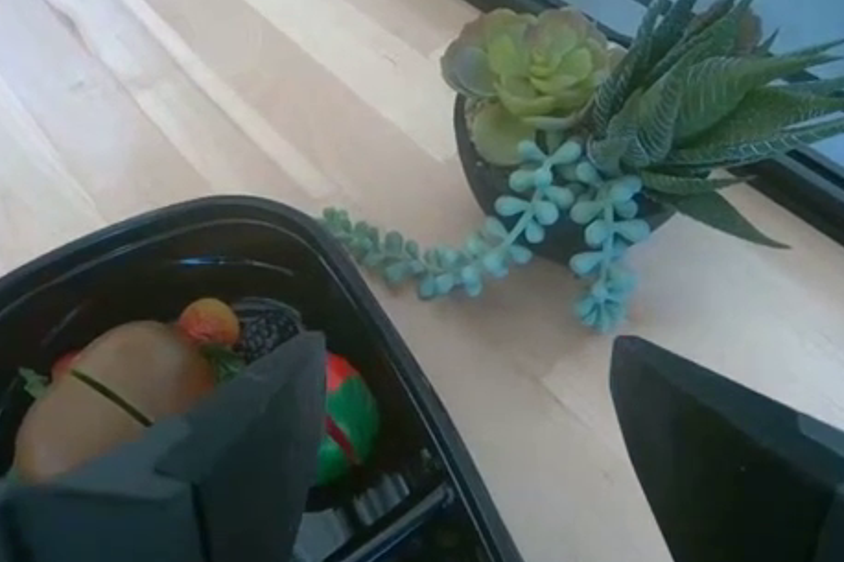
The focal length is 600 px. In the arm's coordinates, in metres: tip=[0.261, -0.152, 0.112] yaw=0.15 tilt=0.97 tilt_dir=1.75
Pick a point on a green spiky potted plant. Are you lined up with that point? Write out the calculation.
Green spiky potted plant: pixel (607, 131)
Where the gripper would land if lowered straight down: (469, 486)
Error right in the image ≈ 0.050 m
Error up in the image ≈ 0.105 m
Image right, in the arm's axes = (cos(yaw), sin(yaw)) = (cos(0.15), sin(0.15)) = (0.989, 0.149)
Image up, in the arm's axes = (-sin(yaw), cos(yaw)) = (-0.149, 0.989)
Move = error right * image right + error up * image up = 0.050 * (0.989, 0.149) + 0.105 * (-0.149, 0.989) = (0.034, 0.111) m
Target = tip + move = (0.261, -0.152) + (0.034, 0.111) = (0.295, -0.041) m
Length of the move = sqrt(0.034^2 + 0.111^2) = 0.116 m
Lined up (within 0.02 m)? 0.116 >= 0.02, so no
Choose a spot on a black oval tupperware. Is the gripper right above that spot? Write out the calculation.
Black oval tupperware: pixel (402, 533)
Where the gripper would land if lowered straight down: (469, 486)
Error right in the image ≈ -0.020 m
Error up in the image ≈ -0.010 m
Image right, in the arm's axes = (cos(yaw), sin(yaw)) = (cos(0.15), sin(0.15)) = (0.989, 0.149)
Image up, in the arm's axes = (-sin(yaw), cos(yaw)) = (-0.149, 0.989)
Move = error right * image right + error up * image up = -0.020 * (0.989, 0.149) + (-0.010) * (-0.149, 0.989) = (-0.018, -0.013) m
Target = tip + move = (0.261, -0.152) + (-0.018, -0.013) = (0.243, -0.165) m
Length of the move = sqrt((-0.018)^2 + (-0.013)^2) = 0.022 m
Lined up (within 0.02 m)? 0.022 >= 0.02, so no
